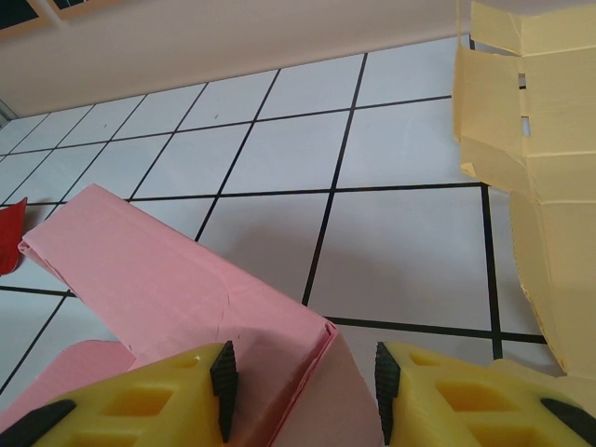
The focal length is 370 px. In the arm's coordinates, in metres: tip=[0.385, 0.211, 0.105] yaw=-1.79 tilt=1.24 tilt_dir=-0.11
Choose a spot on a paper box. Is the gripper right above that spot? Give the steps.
Paper box: at (169, 297)
Going straight down, the gripper lands at: (305, 363)
Error right in the picture: about -0.044 m
Error up in the picture: about 0.026 m
Picture right, in the arm's axes = (cos(yaw), sin(yaw)) = (cos(-1.79), sin(-1.79)) = (-0.217, -0.976)
Picture up, in the arm's axes = (-sin(yaw), cos(yaw)) = (0.976, -0.217)
Move = error right * picture right + error up * picture up = -0.044 * (-0.217, -0.976) + 0.026 * (0.976, -0.217) = (0.035, 0.037) m
New position = tip + move = (0.385, 0.211) + (0.035, 0.037) = (0.420, 0.248) m
Distance to move = sqrt(0.035^2 + 0.037^2) = 0.051 m
Lined up (within 0.02 m)? 0.051 >= 0.02, so no
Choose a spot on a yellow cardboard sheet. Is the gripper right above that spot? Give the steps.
Yellow cardboard sheet: at (526, 139)
Going straight down, the gripper lands at: (305, 363)
Error right in the picture: about 0.128 m
Error up in the picture: about 0.167 m
Picture right, in the arm's axes = (cos(yaw), sin(yaw)) = (cos(-1.79), sin(-1.79)) = (-0.217, -0.976)
Picture up, in the arm's axes = (-sin(yaw), cos(yaw)) = (0.976, -0.217)
Move = error right * picture right + error up * picture up = 0.128 * (-0.217, -0.976) + 0.167 * (0.976, -0.217) = (0.135, -0.161) m
New position = tip + move = (0.385, 0.211) + (0.135, -0.161) = (0.520, 0.050) m
Distance to move = sqrt(0.135^2 + (-0.161)^2) = 0.210 m
Lined up (within 0.02 m)? 0.210 >= 0.02, so no
